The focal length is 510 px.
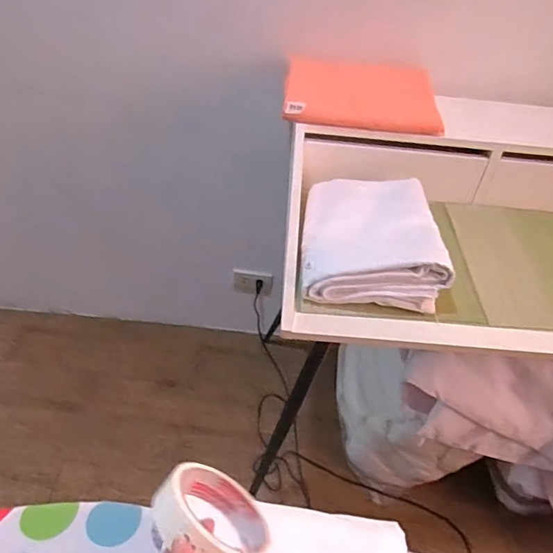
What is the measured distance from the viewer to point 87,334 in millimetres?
1586

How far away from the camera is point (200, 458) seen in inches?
53.56

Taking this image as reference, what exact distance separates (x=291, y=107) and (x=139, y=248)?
2.907ft

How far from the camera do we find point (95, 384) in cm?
149.3

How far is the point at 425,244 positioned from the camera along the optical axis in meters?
0.832

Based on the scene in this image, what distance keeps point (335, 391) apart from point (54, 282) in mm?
998

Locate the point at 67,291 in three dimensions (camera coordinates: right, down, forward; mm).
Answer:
(-710, 51, 1720)

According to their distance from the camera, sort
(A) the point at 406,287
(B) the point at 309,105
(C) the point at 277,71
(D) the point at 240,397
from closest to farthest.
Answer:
(A) the point at 406,287
(B) the point at 309,105
(C) the point at 277,71
(D) the point at 240,397

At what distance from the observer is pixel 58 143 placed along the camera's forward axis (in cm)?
150.7

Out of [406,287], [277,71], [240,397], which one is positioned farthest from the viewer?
[240,397]

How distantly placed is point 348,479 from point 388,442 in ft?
0.573

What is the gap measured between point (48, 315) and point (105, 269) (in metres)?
0.232

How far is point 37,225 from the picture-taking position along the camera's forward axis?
5.347 ft

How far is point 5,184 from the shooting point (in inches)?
61.09

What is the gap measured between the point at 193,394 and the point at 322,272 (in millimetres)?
832

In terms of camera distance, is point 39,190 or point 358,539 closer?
point 358,539

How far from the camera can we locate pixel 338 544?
538 mm

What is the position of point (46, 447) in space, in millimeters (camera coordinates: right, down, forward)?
(-626, 466, 1379)

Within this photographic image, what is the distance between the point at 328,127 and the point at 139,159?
77.6 cm

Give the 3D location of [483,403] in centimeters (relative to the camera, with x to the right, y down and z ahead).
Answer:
(40.8, 25.2, 100.2)

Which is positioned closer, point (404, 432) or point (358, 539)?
point (358, 539)

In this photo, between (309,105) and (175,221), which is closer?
(309,105)

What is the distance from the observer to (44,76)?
4.580ft
